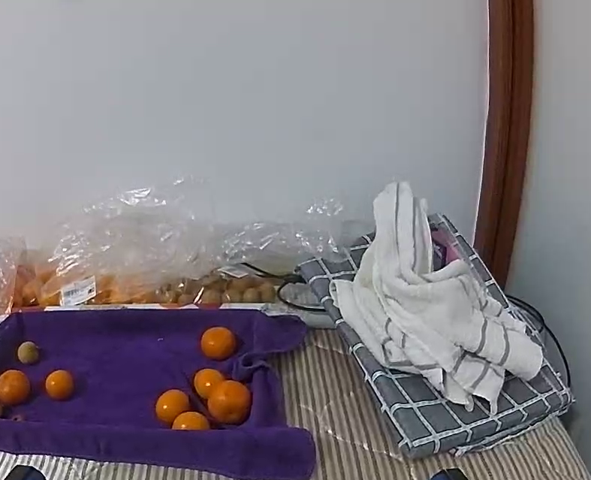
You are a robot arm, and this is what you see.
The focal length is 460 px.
Identify the one closer to the camera: the spot at [506, 465] or the spot at [87, 104].
=> the spot at [506, 465]
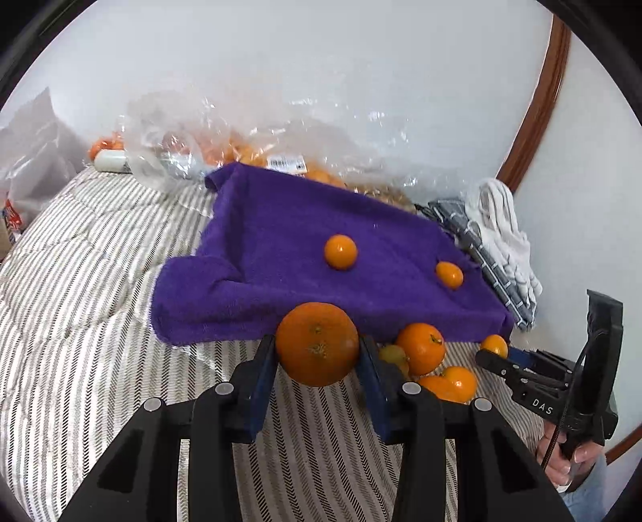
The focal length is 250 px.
Identify the one closer to the camera: the spot at [419, 77] or the spot at [413, 275].
=> the spot at [413, 275]
